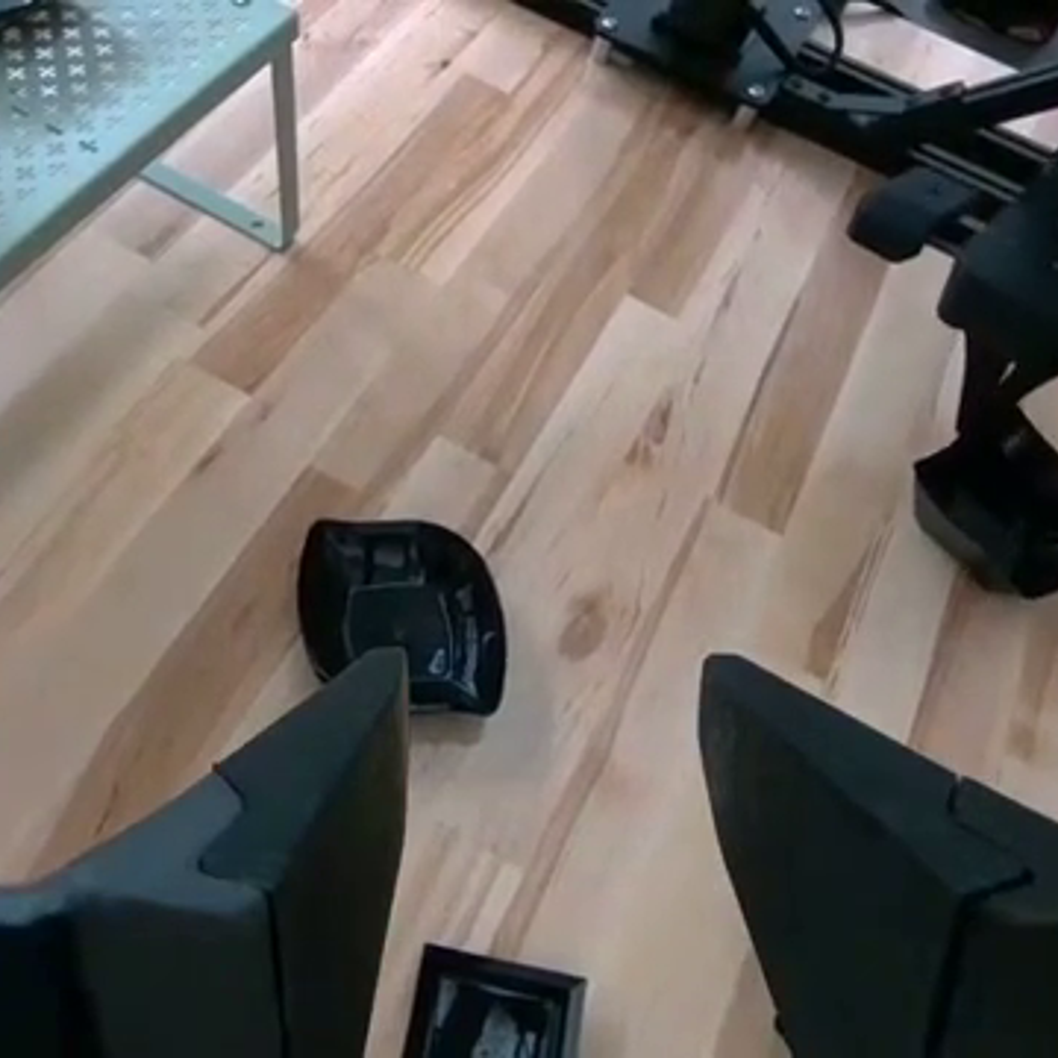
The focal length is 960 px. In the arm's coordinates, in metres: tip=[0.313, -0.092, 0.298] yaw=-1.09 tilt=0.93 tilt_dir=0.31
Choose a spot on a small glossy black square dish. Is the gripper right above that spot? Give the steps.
Small glossy black square dish: pixel (495, 1009)
Where the gripper would land: (340, 1001)
Gap right in the picture ≈ 0.056 m
Gap up in the picture ≈ -0.002 m
Picture right, in the arm's axes = (cos(yaw), sin(yaw)) = (cos(-1.09), sin(-1.09)) = (0.462, -0.887)
Picture up, in the arm's axes = (-sin(yaw), cos(yaw)) = (0.887, 0.462)
Move = gap right × picture right + gap up × picture up = 0.056 × (0.462, -0.887) + (-0.002) × (0.887, 0.462) = (0.024, -0.051) m
Goal = tip + move = (0.313, -0.092) + (0.024, -0.051) = (0.337, -0.143) m
Length of the move = √(0.024² + (-0.051)²) = 0.056 m
Lined up (within 0.02 m)? 0.056 ≥ 0.02, so no
